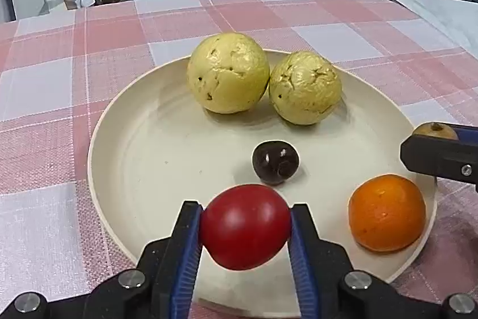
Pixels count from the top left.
Q: Of the dark cherry at x=275, y=159 and the tomato at x=246, y=223, is the tomato at x=246, y=223 the one that isn't nearer the camera?
A: no
Q: If you covered the half of the photo that does show the orange at x=388, y=205, which half would stay visible, left or right?
A: left
Q: Assuming the lens faces south, is the orange at x=388, y=205 west or east of the tomato at x=246, y=223?
A: west
